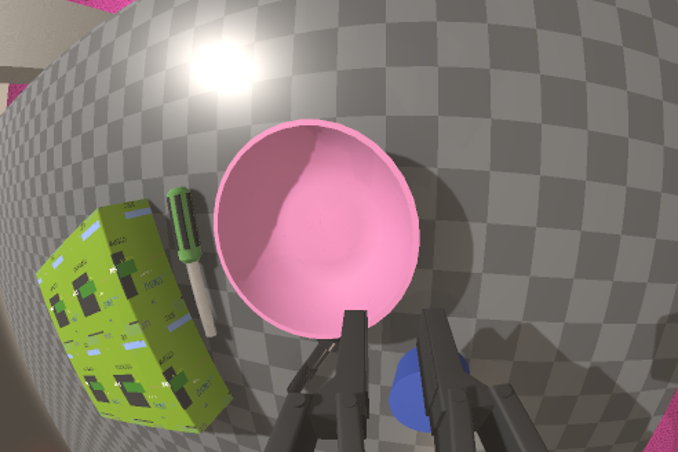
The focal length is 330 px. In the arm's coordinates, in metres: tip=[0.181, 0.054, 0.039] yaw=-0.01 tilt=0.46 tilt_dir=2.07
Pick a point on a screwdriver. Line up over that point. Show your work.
Screwdriver: pixel (189, 250)
Spot straight below the gripper: (409, 281)
Gap right in the picture ≈ -0.144 m
Gap up in the picture ≈ 0.016 m
Picture right, in the arm's axes = (cos(yaw), sin(yaw)) = (cos(-0.01), sin(-0.01)) = (1.000, -0.010)
Picture up, in the arm's axes = (-sin(yaw), cos(yaw)) = (0.010, 1.000)
Move = gap right · picture right + gap up · picture up = -0.144 · (1.000, -0.010) + 0.016 · (0.010, 1.000) = (-0.144, 0.017) m
New position = tip + move = (0.181, 0.054) + (-0.144, 0.017) = (0.037, 0.071) m
Distance to move = √((-0.144)² + 0.017²) = 0.145 m
Lined up to begin with (within 0.02 m)? 0.145 ≥ 0.02, so no
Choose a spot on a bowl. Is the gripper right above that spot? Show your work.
Bowl: pixel (316, 228)
Spot straight below the gripper: (409, 281)
Gap right in the picture ≈ -0.053 m
Gap up in the picture ≈ 0.030 m
Picture right, in the arm's axes = (cos(yaw), sin(yaw)) = (cos(-0.01), sin(-0.01)) = (1.000, -0.010)
Picture up, in the arm's axes = (-sin(yaw), cos(yaw)) = (0.010, 1.000)
Move = gap right · picture right + gap up · picture up = -0.053 · (1.000, -0.010) + 0.030 · (0.010, 1.000) = (-0.053, 0.031) m
New position = tip + move = (0.181, 0.054) + (-0.053, 0.031) = (0.128, 0.085) m
Distance to move = √((-0.053)² + 0.031²) = 0.061 m
Lined up (within 0.02 m)? 0.061 ≥ 0.02, so no
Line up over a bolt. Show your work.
Bolt: pixel (313, 364)
Spot straight below the gripper: (409, 281)
Gap right in the picture ≈ -0.057 m
Gap up in the picture ≈ -0.055 m
Picture right, in the arm's axes = (cos(yaw), sin(yaw)) = (cos(-0.01), sin(-0.01)) = (1.000, -0.010)
Picture up, in the arm's axes = (-sin(yaw), cos(yaw)) = (0.010, 1.000)
Move = gap right · picture right + gap up · picture up = -0.057 · (1.000, -0.010) + (-0.055) · (0.010, 1.000) = (-0.058, -0.054) m
New position = tip + move = (0.181, 0.054) + (-0.058, -0.054) = (0.123, 0.000) m
Distance to move = √((-0.058)² + (-0.054)²) = 0.079 m
Lined up to begin with (within 0.02 m)? 0.079 ≥ 0.02, so no
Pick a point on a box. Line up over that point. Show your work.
Box: pixel (130, 324)
Spot straight below the gripper: (409, 281)
Gap right in the picture ≈ -0.187 m
Gap up in the picture ≈ -0.032 m
Picture right, in the arm's axes = (cos(yaw), sin(yaw)) = (cos(-0.01), sin(-0.01)) = (1.000, -0.010)
Picture up, in the arm's axes = (-sin(yaw), cos(yaw)) = (0.010, 1.000)
Move = gap right · picture right + gap up · picture up = -0.187 · (1.000, -0.010) + (-0.032) · (0.010, 1.000) = (-0.187, -0.030) m
New position = tip + move = (0.181, 0.054) + (-0.187, -0.030) = (-0.006, 0.024) m
Distance to move = √((-0.187)² + (-0.030)²) = 0.189 m
Lined up to begin with (within 0.02 m)? 0.189 ≥ 0.02, so no
